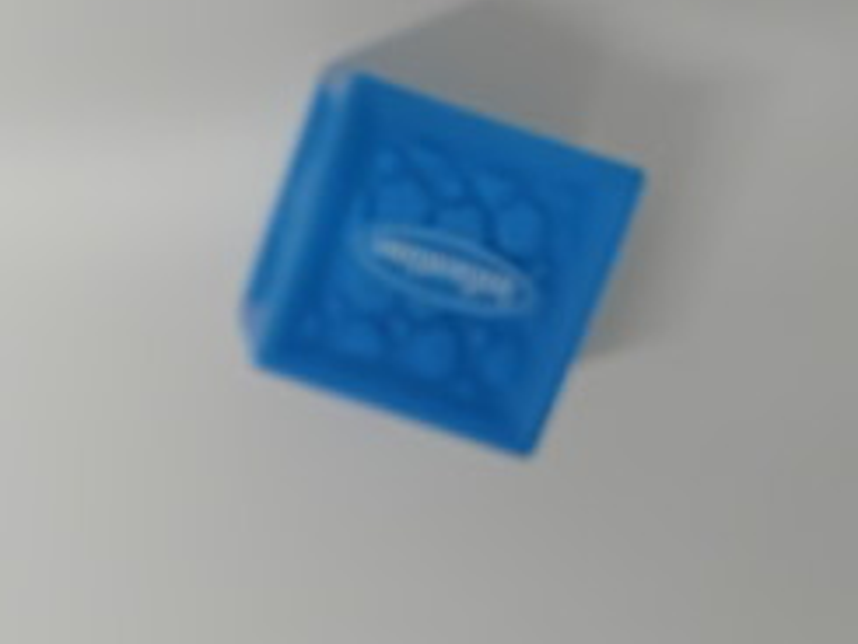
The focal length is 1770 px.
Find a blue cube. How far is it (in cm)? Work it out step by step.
Position in the image: (443, 239)
Edge pixels: (385, 406), (487, 116)
Span in the image = √((487 − 385)² + (406 − 116)²) = 307 px
True span ≈ 5.3 cm
Depth = focal length × true span ÷ span in the image = 1770 × 5.3 ÷ 307 = 30.6 cm
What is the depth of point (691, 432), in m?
0.365
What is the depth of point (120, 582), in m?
0.371
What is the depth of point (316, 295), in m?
0.308
